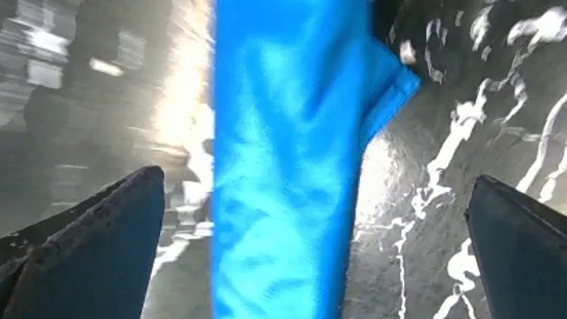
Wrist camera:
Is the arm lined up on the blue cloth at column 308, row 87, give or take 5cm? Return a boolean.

true

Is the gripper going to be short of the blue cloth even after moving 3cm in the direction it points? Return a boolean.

true

